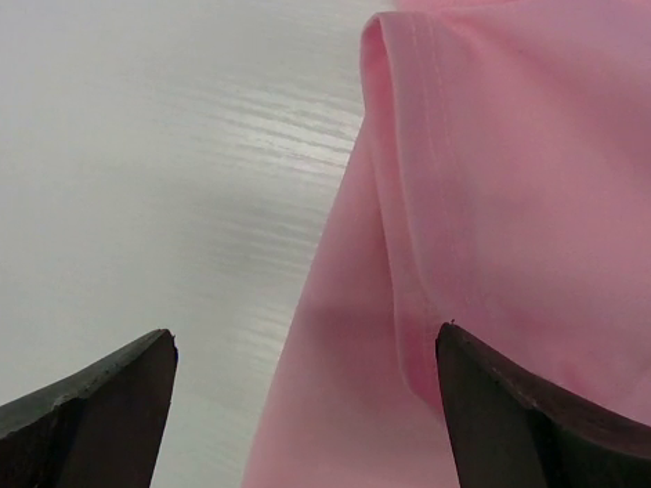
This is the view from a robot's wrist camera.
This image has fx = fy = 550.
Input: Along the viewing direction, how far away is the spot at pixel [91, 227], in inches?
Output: about 9.2in
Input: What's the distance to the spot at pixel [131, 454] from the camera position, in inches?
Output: about 4.4in
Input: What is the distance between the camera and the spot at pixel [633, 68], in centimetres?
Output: about 13.9cm
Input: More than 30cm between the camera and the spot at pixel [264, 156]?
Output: nope
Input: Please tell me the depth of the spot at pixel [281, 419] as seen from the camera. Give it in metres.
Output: about 0.209m
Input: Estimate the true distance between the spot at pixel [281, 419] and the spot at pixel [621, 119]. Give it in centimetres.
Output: about 15.3cm
